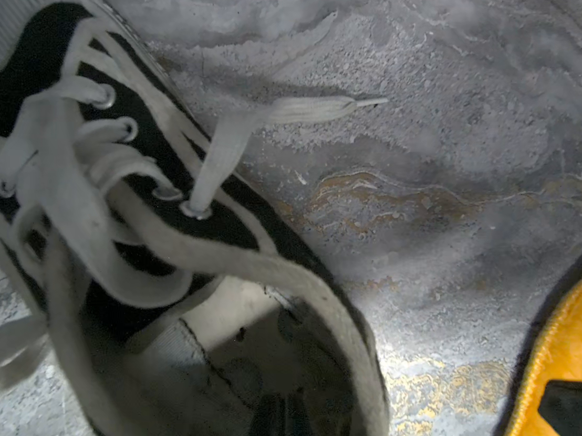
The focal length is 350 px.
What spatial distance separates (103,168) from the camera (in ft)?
0.35

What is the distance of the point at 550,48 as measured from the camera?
0.573ft

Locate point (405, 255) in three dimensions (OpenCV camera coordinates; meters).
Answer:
(0.056, 0.017, 0.175)

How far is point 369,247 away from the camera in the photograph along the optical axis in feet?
0.57

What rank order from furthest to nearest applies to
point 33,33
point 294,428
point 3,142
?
point 33,33, point 3,142, point 294,428

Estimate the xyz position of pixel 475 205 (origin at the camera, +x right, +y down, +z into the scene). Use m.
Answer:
(0.091, -0.006, 0.176)

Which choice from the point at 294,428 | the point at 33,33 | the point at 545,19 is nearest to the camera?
the point at 294,428

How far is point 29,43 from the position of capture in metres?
0.14

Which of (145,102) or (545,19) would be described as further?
(545,19)

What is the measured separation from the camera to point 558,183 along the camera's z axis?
0.18 meters

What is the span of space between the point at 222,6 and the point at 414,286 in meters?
0.15

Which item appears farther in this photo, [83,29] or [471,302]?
[471,302]

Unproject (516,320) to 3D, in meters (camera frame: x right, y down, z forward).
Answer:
(0.115, 0.049, 0.183)

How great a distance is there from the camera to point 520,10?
0.564ft

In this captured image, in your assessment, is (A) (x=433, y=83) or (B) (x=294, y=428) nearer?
(B) (x=294, y=428)

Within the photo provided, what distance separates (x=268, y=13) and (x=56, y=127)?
0.10 m

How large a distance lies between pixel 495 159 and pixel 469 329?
0.08m

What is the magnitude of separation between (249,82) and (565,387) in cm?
18.0

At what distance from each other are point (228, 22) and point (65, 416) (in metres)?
0.19

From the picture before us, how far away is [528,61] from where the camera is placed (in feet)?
0.57

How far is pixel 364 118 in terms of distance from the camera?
168 millimetres

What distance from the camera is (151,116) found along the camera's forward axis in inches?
5.10

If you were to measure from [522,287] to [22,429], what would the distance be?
0.25 metres
